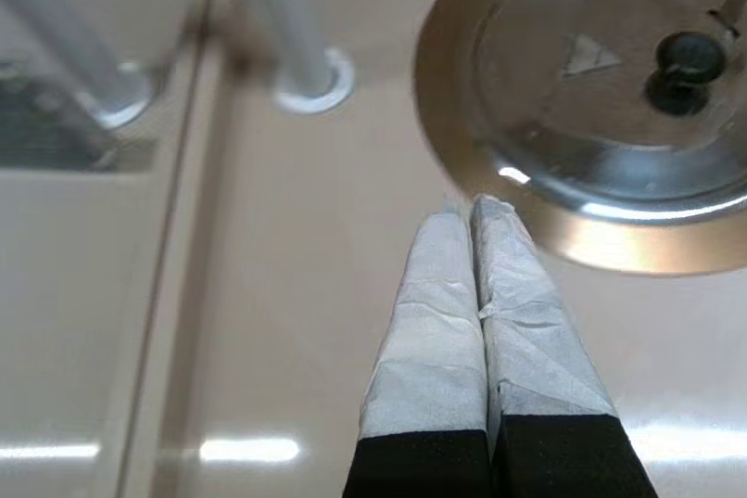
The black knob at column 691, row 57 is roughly 34 mm across.
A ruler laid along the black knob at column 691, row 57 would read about 56 mm.
